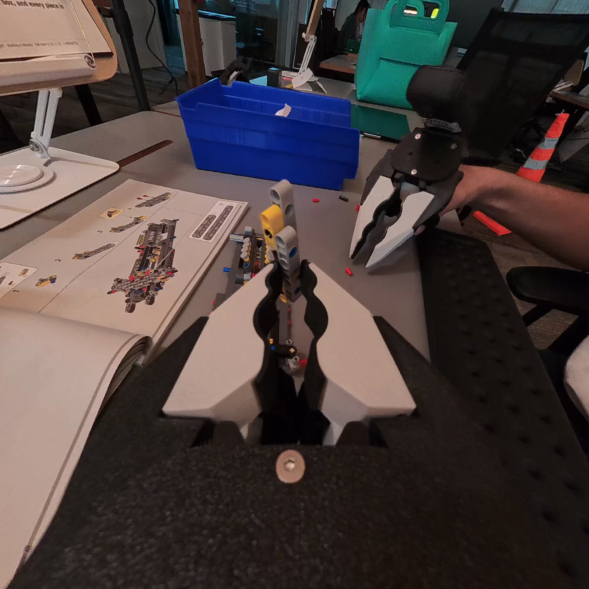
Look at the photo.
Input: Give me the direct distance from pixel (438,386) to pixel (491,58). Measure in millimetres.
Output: 1447mm
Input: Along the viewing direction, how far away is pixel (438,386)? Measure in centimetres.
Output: 7.0cm
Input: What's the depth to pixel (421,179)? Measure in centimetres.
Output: 27.3cm
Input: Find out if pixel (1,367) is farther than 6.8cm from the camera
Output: Yes
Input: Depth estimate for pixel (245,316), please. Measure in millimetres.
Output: 96mm
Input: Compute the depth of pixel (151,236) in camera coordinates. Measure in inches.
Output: 11.9in
